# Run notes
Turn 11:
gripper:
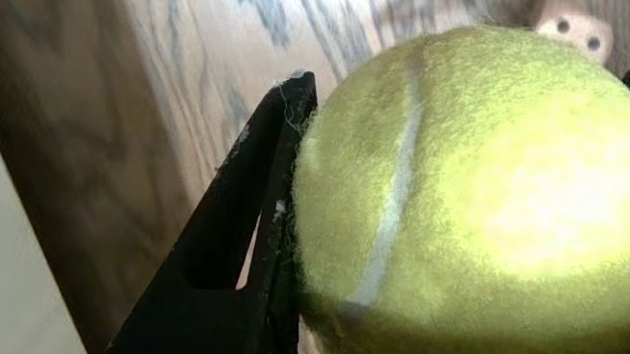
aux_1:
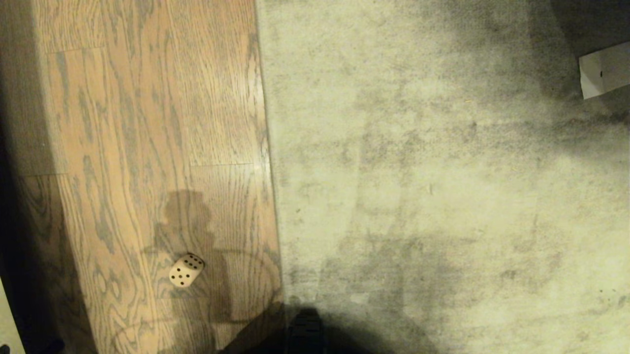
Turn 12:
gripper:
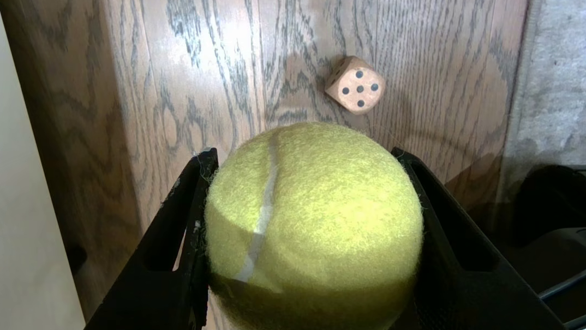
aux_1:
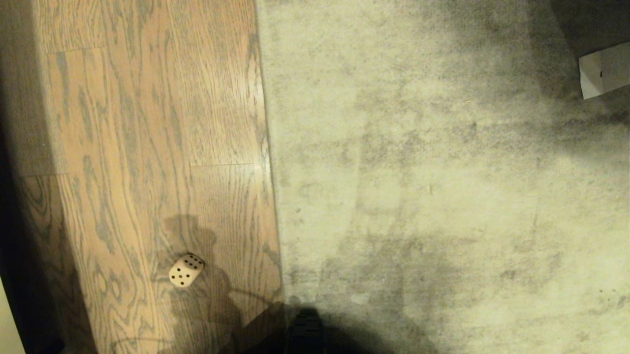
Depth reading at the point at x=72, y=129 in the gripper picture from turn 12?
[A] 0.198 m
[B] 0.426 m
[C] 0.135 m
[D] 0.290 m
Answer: B
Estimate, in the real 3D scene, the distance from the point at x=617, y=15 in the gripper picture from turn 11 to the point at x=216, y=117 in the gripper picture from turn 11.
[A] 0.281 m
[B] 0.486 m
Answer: A
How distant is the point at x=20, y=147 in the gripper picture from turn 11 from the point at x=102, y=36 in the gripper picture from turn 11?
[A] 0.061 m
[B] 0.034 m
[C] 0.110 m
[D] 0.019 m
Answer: C
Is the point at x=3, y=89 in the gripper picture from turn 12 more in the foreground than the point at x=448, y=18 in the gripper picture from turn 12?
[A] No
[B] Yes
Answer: B
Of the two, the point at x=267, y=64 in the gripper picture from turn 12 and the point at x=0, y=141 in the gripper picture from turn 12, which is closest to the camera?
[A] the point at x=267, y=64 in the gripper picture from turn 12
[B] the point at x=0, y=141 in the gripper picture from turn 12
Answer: B
